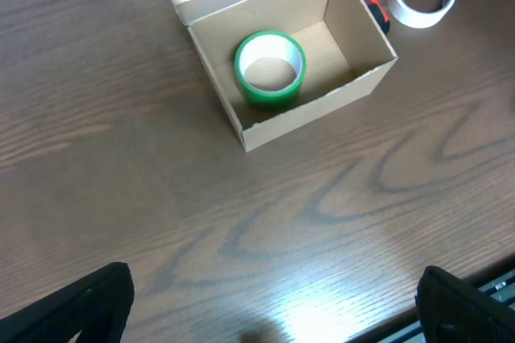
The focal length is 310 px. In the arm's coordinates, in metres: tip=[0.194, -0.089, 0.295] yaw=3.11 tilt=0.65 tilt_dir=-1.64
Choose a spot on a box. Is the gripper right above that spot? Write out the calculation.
Box: at (333, 27)
Where the gripper would land: (265, 243)
Error right in the image ≈ 0.091 m
Error up in the image ≈ 0.296 m
Image right, in the arm's axes = (cos(yaw), sin(yaw)) = (cos(3.11), sin(3.11)) = (-1.000, 0.032)
Image up, in the arm's axes = (-sin(yaw), cos(yaw)) = (-0.032, -1.000)
Move = error right * image right + error up * image up = 0.091 * (-1.000, 0.032) + 0.296 * (-0.032, -1.000) = (-0.100, -0.293) m
Goal = tip + move = (0.194, -0.089) + (-0.100, -0.293) = (0.094, -0.382) m
Length of the move = sqrt((-0.100)^2 + (-0.293)^2) = 0.310 m
Lined up (within 0.02 m)? 0.310 >= 0.02, so no
